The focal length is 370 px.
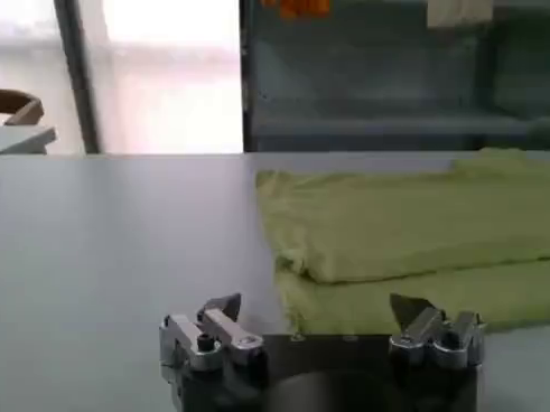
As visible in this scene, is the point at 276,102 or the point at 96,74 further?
the point at 96,74

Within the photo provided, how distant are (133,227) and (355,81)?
1.248m

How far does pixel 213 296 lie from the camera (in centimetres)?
24.6

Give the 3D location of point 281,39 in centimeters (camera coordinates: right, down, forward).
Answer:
(2.6, -59.4, 132.6)

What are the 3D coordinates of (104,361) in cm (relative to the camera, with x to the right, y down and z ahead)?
(-8.9, 8.2, 19.7)

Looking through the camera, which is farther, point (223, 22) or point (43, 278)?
point (223, 22)

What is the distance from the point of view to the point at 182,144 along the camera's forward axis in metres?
1.673

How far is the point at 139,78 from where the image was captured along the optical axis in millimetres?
1573

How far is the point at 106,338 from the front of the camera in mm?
211

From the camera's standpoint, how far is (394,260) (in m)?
0.281

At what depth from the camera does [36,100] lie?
1350 millimetres

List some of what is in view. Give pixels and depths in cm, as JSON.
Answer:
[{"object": "shirt", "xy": [450, 235], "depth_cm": 31.7}]

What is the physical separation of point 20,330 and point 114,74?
61.79 inches

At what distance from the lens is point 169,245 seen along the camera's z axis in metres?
0.307

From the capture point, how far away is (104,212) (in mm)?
367

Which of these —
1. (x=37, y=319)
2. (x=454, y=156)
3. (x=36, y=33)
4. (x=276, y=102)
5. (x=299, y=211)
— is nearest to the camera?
(x=37, y=319)

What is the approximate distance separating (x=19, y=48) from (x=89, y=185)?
4.922 feet

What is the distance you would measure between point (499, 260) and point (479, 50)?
4.623 ft
